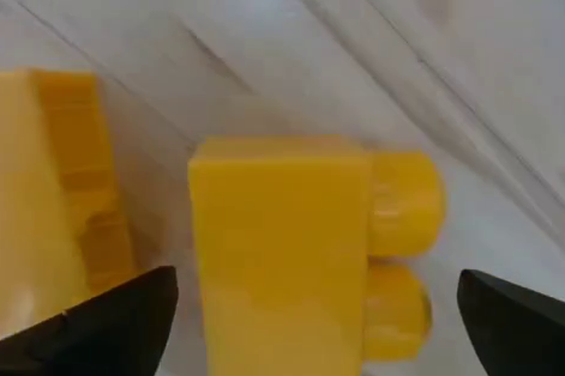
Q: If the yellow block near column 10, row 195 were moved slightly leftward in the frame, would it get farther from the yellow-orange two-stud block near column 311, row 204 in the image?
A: yes
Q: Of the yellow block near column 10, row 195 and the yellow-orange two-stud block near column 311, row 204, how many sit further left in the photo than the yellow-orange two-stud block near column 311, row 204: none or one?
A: one
